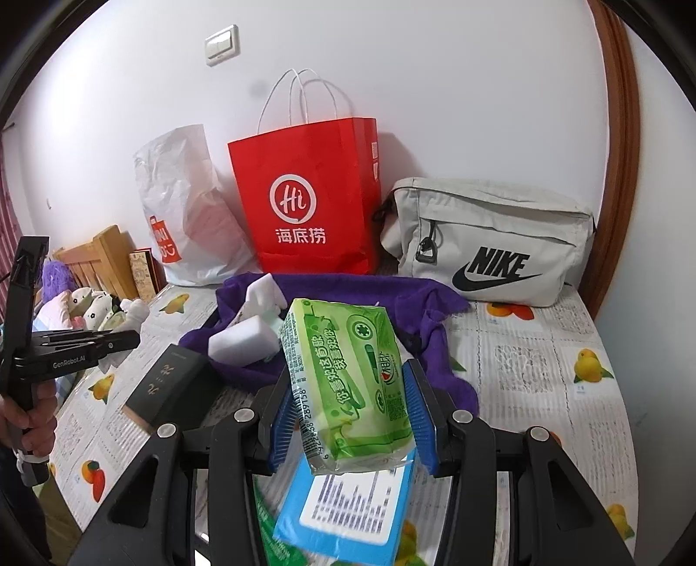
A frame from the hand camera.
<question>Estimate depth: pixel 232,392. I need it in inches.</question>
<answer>12.0 in.</answer>
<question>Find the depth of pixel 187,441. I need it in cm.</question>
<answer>6.3 cm.</answer>
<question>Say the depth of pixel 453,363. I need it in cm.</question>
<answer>31.6 cm.</answer>
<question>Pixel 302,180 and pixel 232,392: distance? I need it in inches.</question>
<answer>12.7 in.</answer>
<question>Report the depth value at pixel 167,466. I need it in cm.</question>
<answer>4.6 cm.</answer>
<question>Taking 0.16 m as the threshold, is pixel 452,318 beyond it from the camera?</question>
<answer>Yes.</answer>
